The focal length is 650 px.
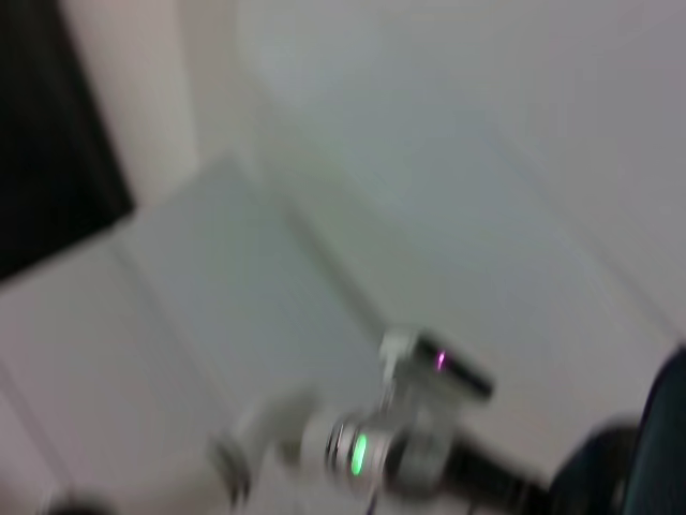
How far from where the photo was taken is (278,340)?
85.9cm

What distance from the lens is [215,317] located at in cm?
86.8

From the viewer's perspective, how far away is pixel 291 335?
0.86 m

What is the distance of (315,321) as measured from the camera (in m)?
0.87

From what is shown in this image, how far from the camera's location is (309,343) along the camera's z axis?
0.86 metres

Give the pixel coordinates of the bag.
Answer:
(664, 428)
